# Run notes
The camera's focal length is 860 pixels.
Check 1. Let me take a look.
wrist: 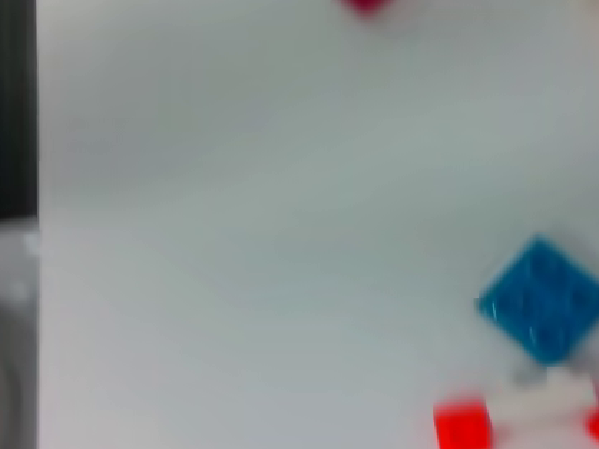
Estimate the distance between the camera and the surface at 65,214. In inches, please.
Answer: Along the camera's viewing axis, the surface at 65,214 is 12.7 in out.
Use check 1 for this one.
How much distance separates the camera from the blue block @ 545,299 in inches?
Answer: The blue block @ 545,299 sits 10.5 in from the camera.
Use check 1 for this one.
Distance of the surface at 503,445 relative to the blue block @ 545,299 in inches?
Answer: distance from the blue block @ 545,299 to the surface at 503,445 is roughly 1.8 in
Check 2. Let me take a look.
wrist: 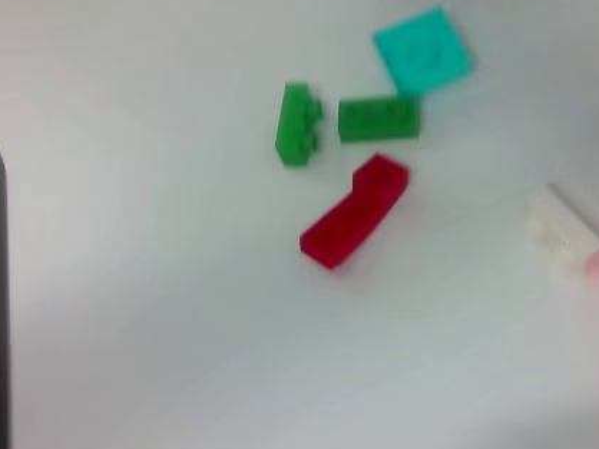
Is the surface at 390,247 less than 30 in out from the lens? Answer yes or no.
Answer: Yes
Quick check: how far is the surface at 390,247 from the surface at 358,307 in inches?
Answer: As the crow flies, the surface at 390,247 to the surface at 358,307 is 1.0 in.
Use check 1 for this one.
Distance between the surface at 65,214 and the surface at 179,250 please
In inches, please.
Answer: In the real scene, the surface at 65,214 and the surface at 179,250 are separated by 1.8 in, point to point.
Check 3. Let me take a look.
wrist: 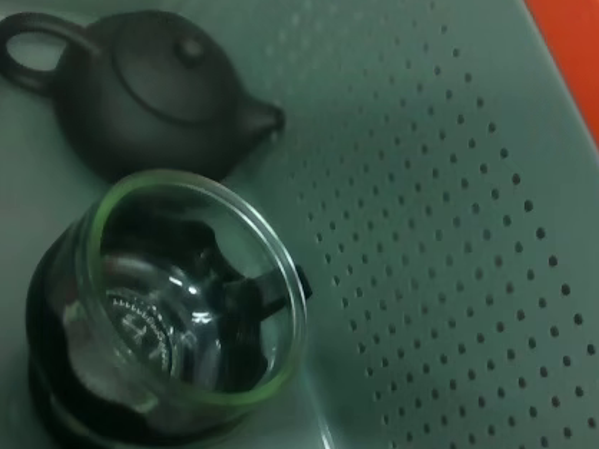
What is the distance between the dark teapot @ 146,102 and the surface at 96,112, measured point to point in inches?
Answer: The distance from the dark teapot @ 146,102 to the surface at 96,112 is 0.8 in.
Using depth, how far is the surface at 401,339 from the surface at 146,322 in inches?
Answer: The distance of the surface at 401,339 from the surface at 146,322 is about 4.0 in.
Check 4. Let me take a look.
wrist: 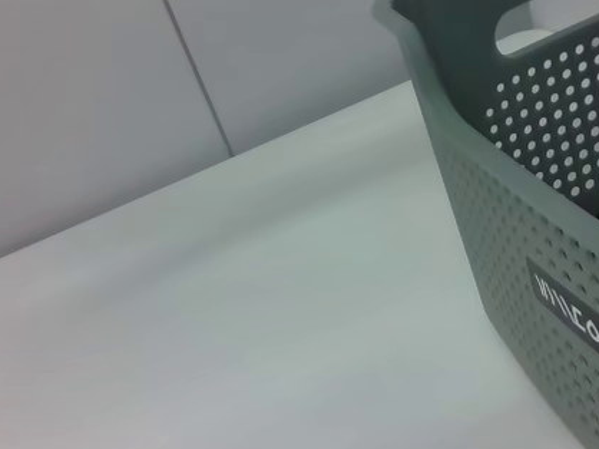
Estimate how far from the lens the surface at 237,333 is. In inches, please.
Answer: Relative to the camera, the surface at 237,333 sits at a depth of 22.4 in.
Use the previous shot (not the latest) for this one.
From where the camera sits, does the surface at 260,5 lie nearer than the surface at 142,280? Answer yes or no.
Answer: No
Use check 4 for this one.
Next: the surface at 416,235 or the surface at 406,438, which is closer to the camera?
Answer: In the depth comparison of the surface at 416,235 and the surface at 406,438, the closer one is the surface at 406,438.
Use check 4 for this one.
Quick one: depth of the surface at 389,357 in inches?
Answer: The surface at 389,357 has a depth from the camera of 19.5 in.
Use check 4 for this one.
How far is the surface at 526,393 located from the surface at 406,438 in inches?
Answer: The surface at 406,438 lies at a distance from the surface at 526,393 of about 2.6 in.
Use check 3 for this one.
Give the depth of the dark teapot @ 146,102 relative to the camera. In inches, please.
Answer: The camera sees the dark teapot @ 146,102 at a depth of 13.4 in.
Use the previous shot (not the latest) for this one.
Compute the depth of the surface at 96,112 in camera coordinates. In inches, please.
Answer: The photo places the surface at 96,112 at a depth of 13.5 in.
